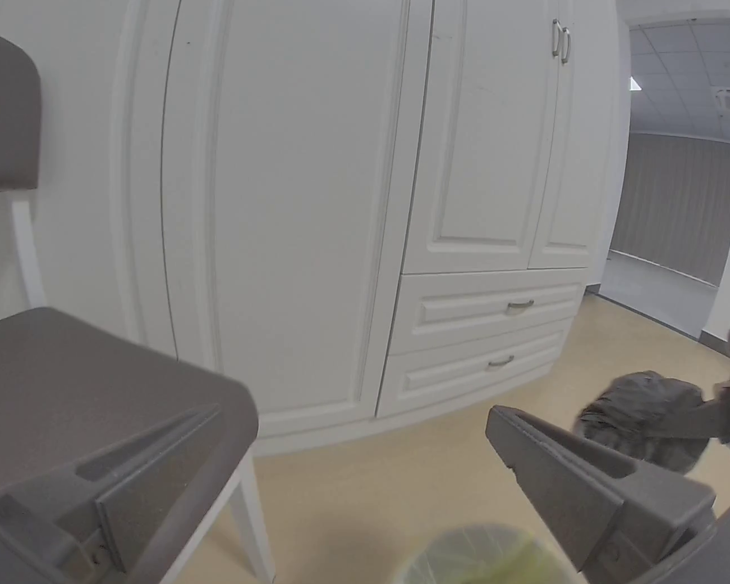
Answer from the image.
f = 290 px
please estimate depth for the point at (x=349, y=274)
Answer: Looks like 0.505 m.
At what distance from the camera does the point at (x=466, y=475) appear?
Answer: Looks like 0.624 m.
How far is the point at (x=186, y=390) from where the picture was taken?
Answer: That's 0.201 m.
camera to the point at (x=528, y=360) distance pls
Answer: The point at (x=528, y=360) sits about 0.896 m away.
